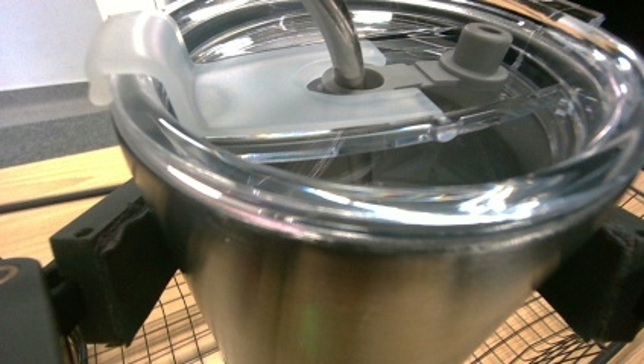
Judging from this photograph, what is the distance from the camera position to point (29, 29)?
121.0 cm

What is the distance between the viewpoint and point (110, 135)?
127.9 centimetres

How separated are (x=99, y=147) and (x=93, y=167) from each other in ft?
3.688

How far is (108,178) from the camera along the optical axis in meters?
0.293

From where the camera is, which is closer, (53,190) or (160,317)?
(160,317)

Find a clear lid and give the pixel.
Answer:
(319, 84)

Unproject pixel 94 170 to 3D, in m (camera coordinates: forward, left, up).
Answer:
(0.298, 0.206, 0.010)

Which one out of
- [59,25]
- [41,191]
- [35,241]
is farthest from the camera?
[59,25]

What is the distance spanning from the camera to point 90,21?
1.284 m

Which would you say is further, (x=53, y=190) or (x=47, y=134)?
(x=47, y=134)

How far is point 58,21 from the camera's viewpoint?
1.234 m

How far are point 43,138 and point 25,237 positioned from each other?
1.302 metres

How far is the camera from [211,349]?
0.201m

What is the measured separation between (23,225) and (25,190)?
1.62 inches

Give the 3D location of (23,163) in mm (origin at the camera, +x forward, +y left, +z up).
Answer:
(1130, 1029, 64)

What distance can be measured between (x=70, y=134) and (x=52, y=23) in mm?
415

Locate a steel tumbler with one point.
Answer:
(365,290)

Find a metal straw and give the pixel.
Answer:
(339, 37)

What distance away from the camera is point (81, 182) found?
0.937 feet

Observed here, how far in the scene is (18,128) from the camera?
1.256 m
